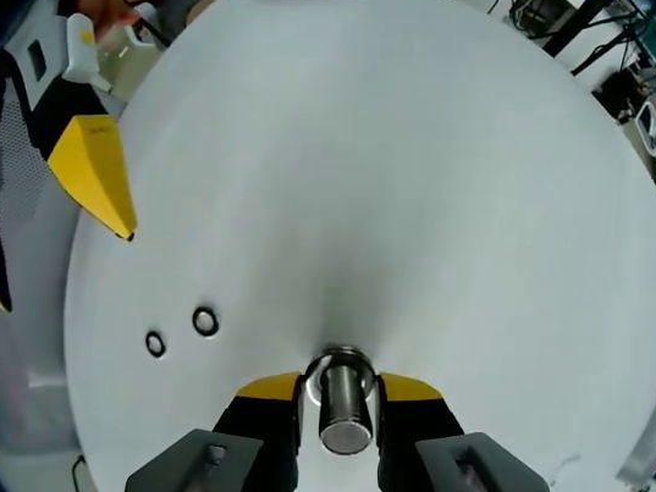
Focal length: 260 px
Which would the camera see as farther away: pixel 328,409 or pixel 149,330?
Pixel 149,330.

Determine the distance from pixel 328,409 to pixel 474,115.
8 inches.

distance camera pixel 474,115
6 inches.

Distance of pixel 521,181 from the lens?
5 inches.

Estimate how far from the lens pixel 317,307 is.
5 inches.

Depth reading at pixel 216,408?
5 inches.

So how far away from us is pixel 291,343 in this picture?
5 inches.

